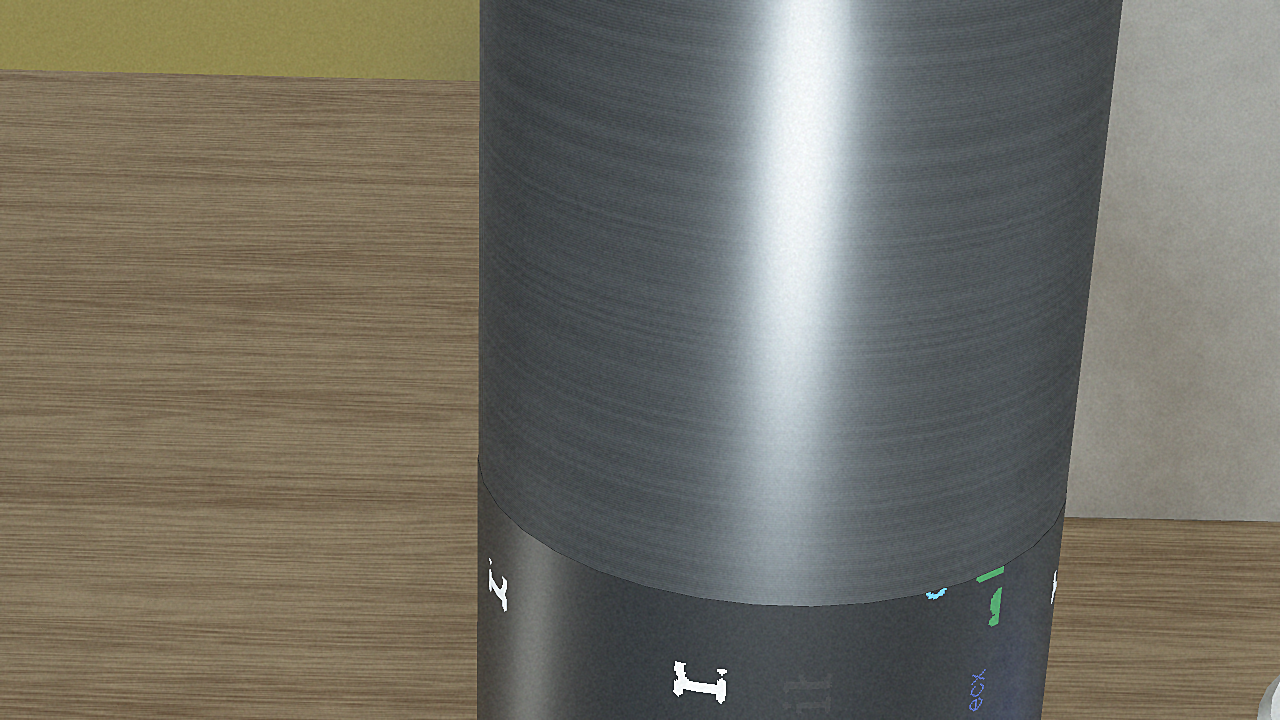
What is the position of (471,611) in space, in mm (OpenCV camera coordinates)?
(-222, 332, 3334)

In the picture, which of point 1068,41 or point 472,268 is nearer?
point 1068,41

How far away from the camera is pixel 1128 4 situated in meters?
3.29

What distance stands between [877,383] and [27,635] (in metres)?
3.05

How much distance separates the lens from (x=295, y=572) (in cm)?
341.3

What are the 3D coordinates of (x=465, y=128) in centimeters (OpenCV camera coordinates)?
(-34.6, -45.9, 501.0)

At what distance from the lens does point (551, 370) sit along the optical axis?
341 millimetres

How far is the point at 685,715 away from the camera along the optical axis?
1.145 feet

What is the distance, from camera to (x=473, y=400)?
12.812 ft

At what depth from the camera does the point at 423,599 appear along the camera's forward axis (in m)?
3.36

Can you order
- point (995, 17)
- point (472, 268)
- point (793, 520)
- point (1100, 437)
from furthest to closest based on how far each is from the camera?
point (472, 268) → point (1100, 437) → point (793, 520) → point (995, 17)

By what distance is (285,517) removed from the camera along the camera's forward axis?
11.648ft

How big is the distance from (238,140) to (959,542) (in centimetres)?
466.3

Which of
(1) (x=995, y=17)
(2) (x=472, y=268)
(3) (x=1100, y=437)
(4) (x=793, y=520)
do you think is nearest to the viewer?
(1) (x=995, y=17)

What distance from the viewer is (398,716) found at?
310.3 cm

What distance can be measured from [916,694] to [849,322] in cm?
6.0

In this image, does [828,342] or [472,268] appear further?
[472,268]

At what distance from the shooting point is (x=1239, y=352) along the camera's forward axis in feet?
11.49

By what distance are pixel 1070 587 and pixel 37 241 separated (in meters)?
1.98

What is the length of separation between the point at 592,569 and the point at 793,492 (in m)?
0.03

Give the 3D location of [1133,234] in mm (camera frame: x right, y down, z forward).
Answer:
(669, -170, 3427)

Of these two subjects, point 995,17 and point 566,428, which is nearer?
point 995,17

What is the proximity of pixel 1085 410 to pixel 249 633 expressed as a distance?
3.923 ft
